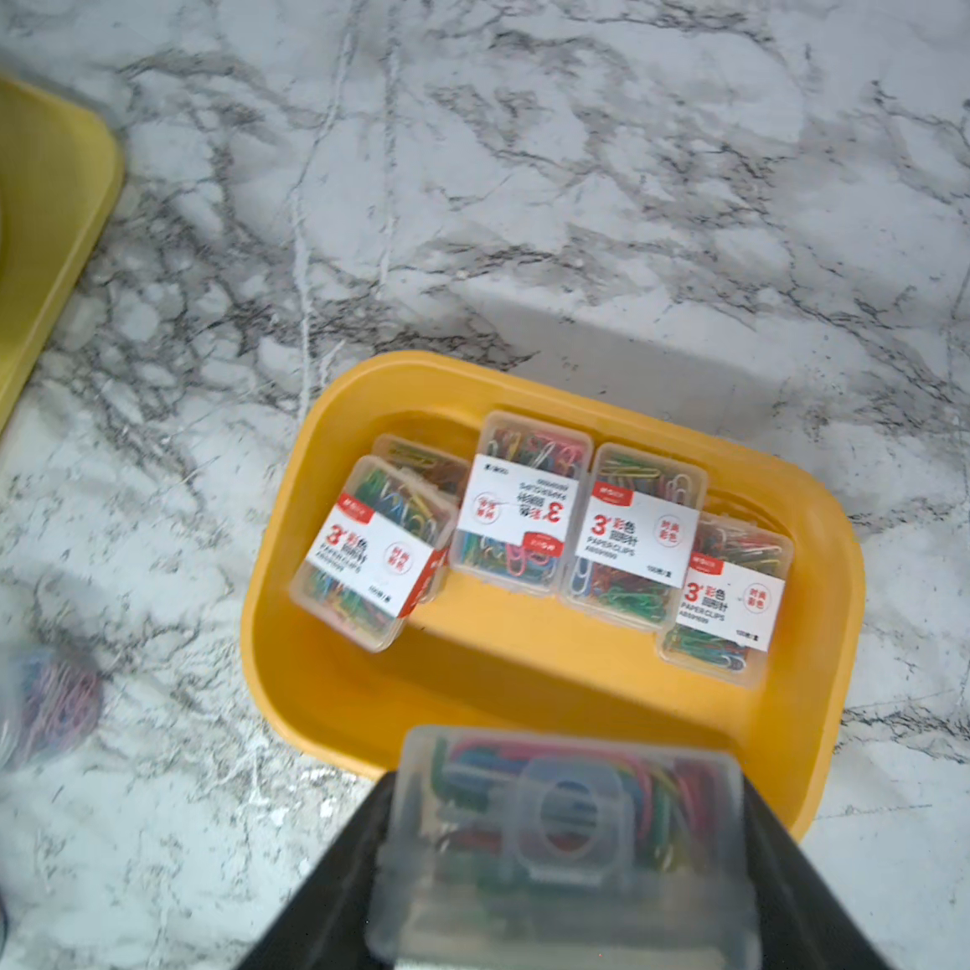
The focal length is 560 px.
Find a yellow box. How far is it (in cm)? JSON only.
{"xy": [497, 657], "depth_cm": 29.1}
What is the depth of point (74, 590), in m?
0.304
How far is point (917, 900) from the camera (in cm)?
27.5
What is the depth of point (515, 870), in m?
0.071
